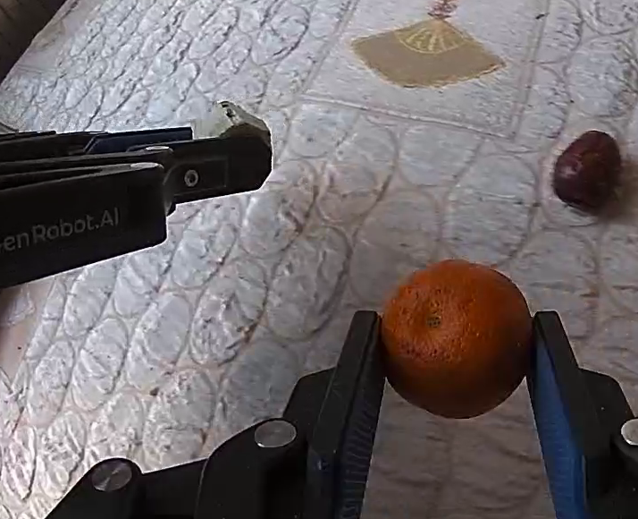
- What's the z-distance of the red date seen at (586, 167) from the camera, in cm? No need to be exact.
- 16 centimetres.
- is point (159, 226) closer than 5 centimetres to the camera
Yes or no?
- No.
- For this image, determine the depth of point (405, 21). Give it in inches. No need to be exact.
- 10 inches.
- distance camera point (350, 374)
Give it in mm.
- 102 millimetres.
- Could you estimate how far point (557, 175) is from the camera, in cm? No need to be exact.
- 17 centimetres.
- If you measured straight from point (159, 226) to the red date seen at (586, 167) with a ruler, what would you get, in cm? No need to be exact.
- 13 centimetres.
